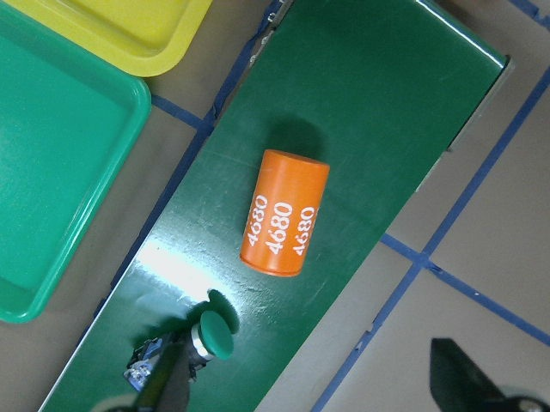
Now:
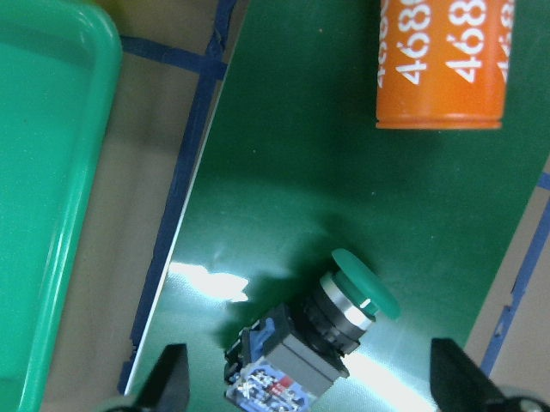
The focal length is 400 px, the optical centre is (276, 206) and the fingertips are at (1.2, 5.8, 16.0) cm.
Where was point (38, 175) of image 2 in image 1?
[80, 164]
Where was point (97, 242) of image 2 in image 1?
[106, 217]
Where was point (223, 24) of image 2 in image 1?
[218, 105]
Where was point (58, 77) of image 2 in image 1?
[110, 111]
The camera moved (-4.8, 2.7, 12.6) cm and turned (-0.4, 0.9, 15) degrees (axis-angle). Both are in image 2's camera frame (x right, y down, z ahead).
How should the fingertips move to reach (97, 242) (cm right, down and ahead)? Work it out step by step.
Match in image 1: (106, 217)
Lens distortion: small
With the camera's turn undone = (106, 217) rotated by (0.4, -0.9, -15) degrees = (107, 259)
Shift in y = 259 − 242 = 17 px
Pixels from centre = 259 − 206 = 53 px
Depth = (focal length × move down − pixels from centre × move ahead) ÷ shift = (400 × 2.7 − 53 × 12.6) ÷ 17 = (1080 − 667.8) ÷ 17 = 412.2 ÷ 17 = 24.2 cm
Right of the camera = (x − centre x) × depth ÷ focal length = (97 − 276) × 24.2 ÷ 400 = -10.8 cm
Down from the camera = (y − centre y) × depth ÷ focal length = (242 − 206) × 24.2 ÷ 400 = 2.2 cm
From the fingertips = (right, down, depth) − fingertips = (-10.8, 2.2, 24.2) − (1.2, 5.8, 16.0) = (-12.0, -3.6, 8.2) cm
If I closed now, would that point be between the fingertips? no
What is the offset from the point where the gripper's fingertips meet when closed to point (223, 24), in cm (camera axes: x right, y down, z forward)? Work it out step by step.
Match in image 1: (218, 105)
Lens distortion: small
With the camera's turn undone = (218, 105) rotated by (0.4, -0.9, -15) degrees = (187, 121)
Shift in y = 121 − 24 = 97 px
Pixels from centre = 121 − 206 = -85 px
Depth = (focal length × move down − pixels from centre × move ahead) ÷ shift = (400 × 2.7 − (-85) × 12.6) ÷ 97 = (1080 − (-1071)) ÷ 97 = 2151 ÷ 97 = 22.2 cm
Right of the camera = (x − centre x) × depth ÷ focal length = (223 − 276) × 22.2 ÷ 400 = -2.9 cm
Down from the camera = (y − centre y) × depth ÷ focal length = (24 − 206) × 22.2 ÷ 400 = -10.1 cm
From the fingertips = (right, down, depth) − fingertips = (-2.9, -10.1, 22.2) − (1.2, 5.8, 16.0) = (-4.1, -15.9, 6.2) cm
If I closed now, would that point be between the fingertips? no
